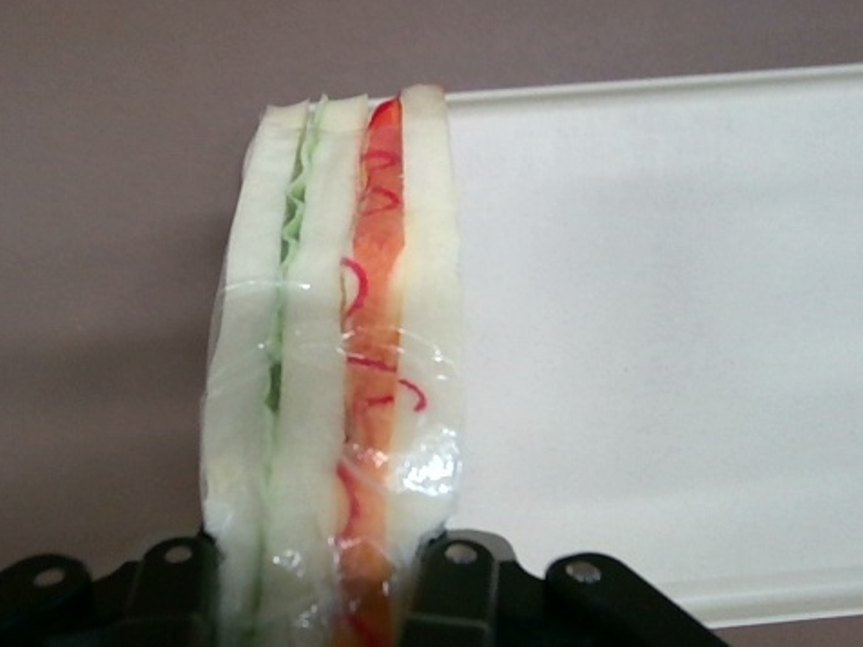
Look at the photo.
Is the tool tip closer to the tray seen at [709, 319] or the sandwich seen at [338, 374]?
the sandwich
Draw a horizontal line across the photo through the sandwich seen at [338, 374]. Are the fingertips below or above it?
below
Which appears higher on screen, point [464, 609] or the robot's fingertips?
the robot's fingertips
